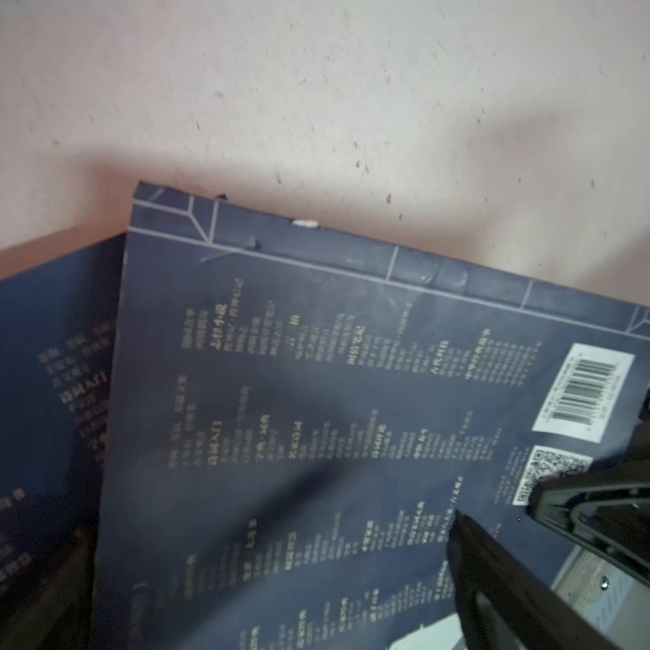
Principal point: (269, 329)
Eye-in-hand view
**Question:** Determine where the navy book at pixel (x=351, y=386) lies with respect to the gripper's fingertips, reporting x, y, z in m with camera axes x right, y down, z forward.
**Answer:** (0.023, -0.034, 0.017)

**Question:** What is the vector from the point where the gripper's fingertips close together to the barcode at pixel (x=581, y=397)? Camera axes: x right, y down, z forward. Unit: m.
**Answer:** (0.117, -0.026, 0.047)

